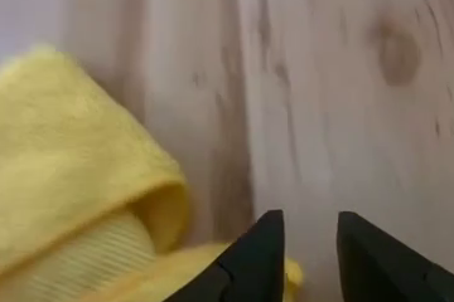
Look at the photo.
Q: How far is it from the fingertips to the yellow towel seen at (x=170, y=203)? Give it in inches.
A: 2.5in
